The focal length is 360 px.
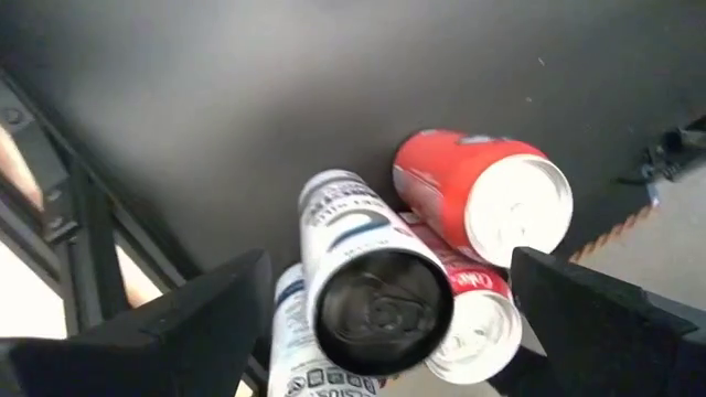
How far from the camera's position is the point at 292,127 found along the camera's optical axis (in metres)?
0.265

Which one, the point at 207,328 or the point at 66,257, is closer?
the point at 207,328

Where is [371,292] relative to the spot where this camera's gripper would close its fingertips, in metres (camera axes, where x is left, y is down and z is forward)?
(0.004, 0.015, 0.026)

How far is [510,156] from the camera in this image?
16.7 cm

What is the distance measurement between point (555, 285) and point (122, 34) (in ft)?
0.927

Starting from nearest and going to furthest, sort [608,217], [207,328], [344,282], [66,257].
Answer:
[207,328] → [344,282] → [66,257] → [608,217]

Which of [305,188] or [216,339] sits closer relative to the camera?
[216,339]

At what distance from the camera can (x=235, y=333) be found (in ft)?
0.299

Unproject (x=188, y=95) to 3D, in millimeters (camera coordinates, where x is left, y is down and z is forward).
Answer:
(118, -75, 249)

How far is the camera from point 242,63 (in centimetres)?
24.8

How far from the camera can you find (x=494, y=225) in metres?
0.172

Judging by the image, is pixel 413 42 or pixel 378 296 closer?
pixel 378 296

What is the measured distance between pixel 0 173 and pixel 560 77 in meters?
0.409

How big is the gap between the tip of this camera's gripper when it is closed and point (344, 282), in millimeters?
30

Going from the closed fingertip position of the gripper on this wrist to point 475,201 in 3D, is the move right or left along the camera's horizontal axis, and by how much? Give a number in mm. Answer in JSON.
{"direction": "right", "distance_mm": 47}

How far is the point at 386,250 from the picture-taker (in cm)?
13.3

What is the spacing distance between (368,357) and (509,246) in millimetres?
87

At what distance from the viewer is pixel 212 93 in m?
0.251

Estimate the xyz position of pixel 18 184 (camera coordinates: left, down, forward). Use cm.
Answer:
(22.3, -1.2, 23.4)

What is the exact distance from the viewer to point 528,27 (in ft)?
0.879

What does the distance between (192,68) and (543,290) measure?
0.823ft

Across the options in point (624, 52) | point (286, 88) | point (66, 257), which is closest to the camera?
point (66, 257)

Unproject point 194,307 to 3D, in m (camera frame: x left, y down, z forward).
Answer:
(0.032, 0.021, 0.071)

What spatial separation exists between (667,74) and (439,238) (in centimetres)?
25.8

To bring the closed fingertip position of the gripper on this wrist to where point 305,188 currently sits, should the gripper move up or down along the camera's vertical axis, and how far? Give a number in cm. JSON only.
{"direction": "up", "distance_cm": 3.0}

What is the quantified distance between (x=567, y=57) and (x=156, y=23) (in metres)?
0.302

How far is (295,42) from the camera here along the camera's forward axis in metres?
0.249
